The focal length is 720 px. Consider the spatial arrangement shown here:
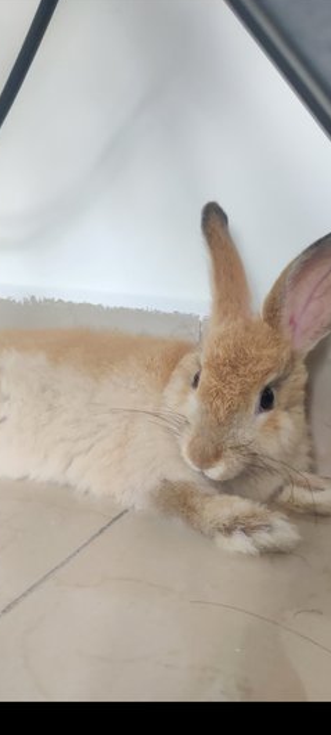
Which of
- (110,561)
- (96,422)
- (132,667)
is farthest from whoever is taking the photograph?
(96,422)

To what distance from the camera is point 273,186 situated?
0.74 metres

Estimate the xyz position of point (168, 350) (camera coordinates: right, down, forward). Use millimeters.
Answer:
(3, -18, 773)

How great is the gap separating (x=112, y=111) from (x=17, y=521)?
1.50 feet

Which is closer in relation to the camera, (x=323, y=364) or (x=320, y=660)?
(x=320, y=660)

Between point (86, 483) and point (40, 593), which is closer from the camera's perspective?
point (40, 593)

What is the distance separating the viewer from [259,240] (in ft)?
2.51

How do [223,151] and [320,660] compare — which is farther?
[223,151]

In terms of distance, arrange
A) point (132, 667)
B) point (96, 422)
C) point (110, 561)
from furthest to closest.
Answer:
1. point (96, 422)
2. point (110, 561)
3. point (132, 667)

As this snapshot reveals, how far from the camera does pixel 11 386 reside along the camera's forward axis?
82 cm

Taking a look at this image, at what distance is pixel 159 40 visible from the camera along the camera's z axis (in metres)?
0.76

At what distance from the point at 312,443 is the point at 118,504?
0.22 m

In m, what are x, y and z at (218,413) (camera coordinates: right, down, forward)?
(0.05, 0.04, 0.67)

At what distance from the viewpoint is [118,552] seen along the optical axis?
0.67 metres

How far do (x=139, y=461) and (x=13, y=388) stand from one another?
179mm

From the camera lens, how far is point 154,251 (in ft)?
2.69

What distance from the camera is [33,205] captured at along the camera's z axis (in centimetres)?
89

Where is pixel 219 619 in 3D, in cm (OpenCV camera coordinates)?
(4, 20, 58)

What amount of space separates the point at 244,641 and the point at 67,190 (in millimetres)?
549

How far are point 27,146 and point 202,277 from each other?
27 centimetres

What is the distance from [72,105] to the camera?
82 centimetres

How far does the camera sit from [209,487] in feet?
2.34

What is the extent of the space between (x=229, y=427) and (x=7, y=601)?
0.24 meters
